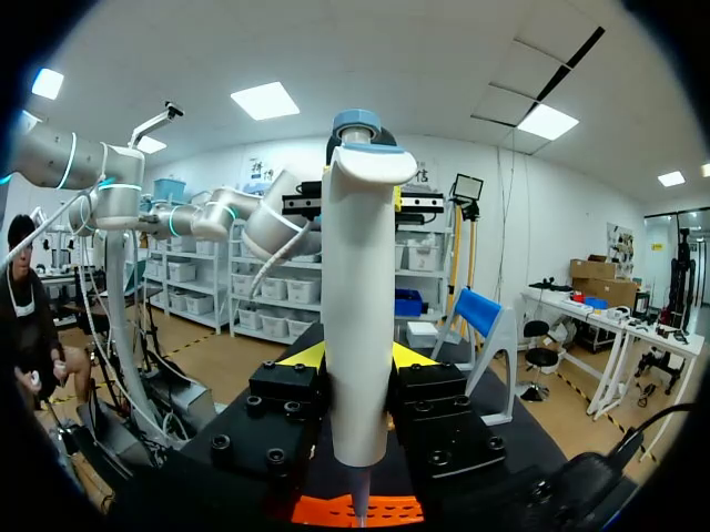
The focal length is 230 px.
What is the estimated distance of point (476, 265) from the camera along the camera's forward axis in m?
2.554

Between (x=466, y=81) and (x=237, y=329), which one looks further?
(x=237, y=329)

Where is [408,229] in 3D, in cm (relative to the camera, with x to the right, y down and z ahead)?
(44.4, -26.1, 208.6)

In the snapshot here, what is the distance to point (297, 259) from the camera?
7.634 ft

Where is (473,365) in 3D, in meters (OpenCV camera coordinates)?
(0.356, 0.335, 0.620)

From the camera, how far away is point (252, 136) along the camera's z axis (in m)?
2.737

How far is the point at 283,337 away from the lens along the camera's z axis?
7.641 ft

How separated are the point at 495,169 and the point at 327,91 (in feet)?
7.266

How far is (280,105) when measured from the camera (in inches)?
79.23

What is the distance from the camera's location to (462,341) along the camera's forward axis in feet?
2.810

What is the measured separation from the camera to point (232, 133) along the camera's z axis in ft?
8.373

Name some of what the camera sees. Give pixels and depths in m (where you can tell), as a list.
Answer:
- orange bin (393, 510)
- white pipette (358, 288): 0.108 m

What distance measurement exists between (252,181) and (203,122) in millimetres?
1136

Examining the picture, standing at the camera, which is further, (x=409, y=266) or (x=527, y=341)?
(x=527, y=341)

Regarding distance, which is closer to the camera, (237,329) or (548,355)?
(548,355)

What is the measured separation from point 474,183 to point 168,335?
3.664 m

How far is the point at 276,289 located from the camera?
232.3 cm

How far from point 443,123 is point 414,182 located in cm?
81.2
